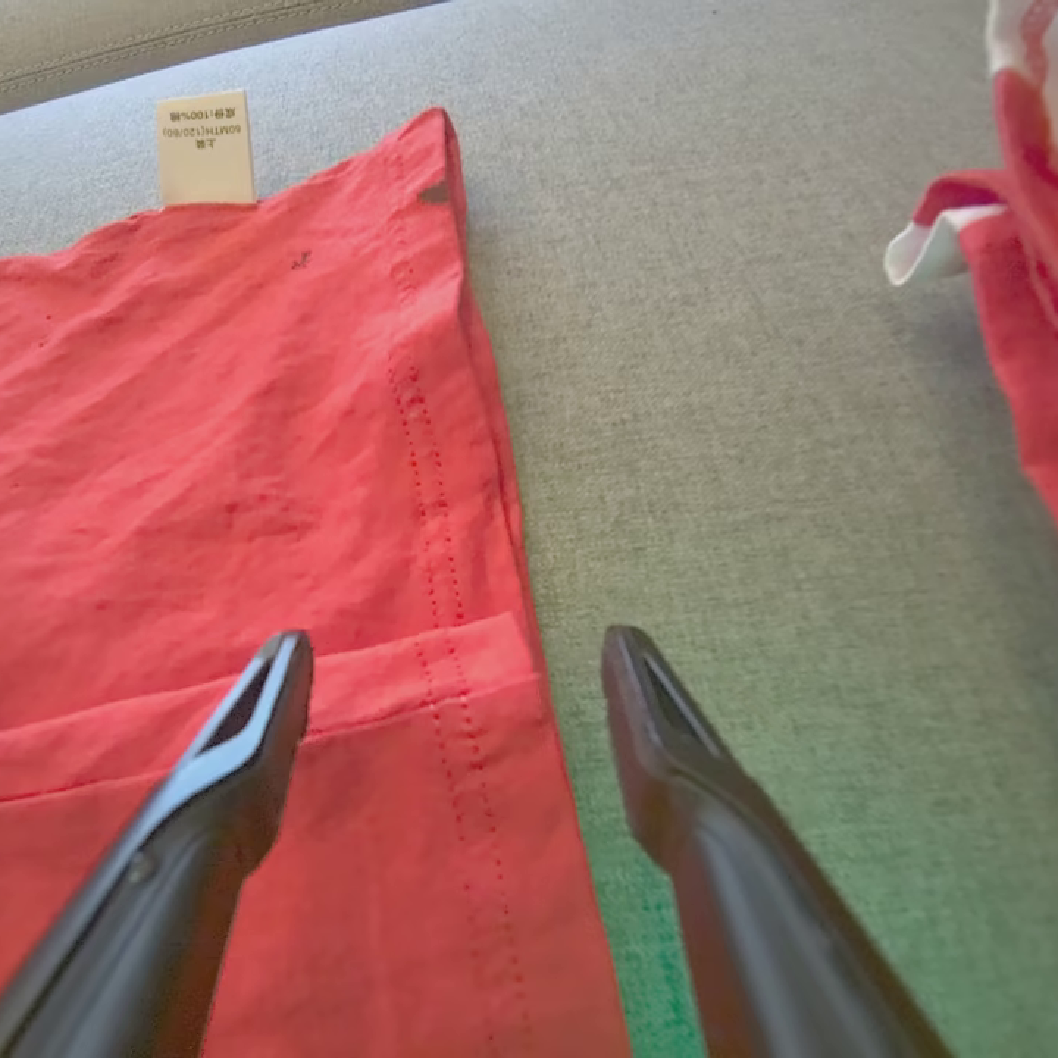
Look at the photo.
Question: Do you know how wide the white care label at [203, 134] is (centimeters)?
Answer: Approx. 2.7 centimeters

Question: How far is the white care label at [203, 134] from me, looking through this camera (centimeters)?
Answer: Approx. 20.9 centimeters

